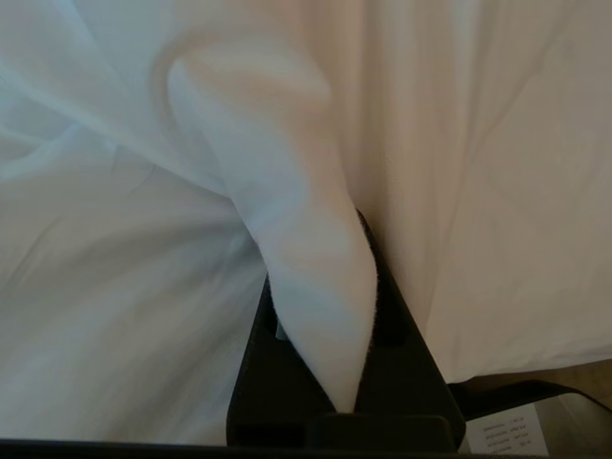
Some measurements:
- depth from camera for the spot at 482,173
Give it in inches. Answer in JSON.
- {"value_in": 9.1}
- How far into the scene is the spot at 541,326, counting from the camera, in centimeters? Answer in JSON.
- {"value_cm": 25.4}
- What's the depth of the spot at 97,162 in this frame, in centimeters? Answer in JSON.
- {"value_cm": 16.9}
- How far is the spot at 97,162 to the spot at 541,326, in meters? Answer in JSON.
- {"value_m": 0.260}
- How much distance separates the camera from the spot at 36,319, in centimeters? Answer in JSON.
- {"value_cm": 17.0}
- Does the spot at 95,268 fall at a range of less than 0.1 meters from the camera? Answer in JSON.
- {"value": false}
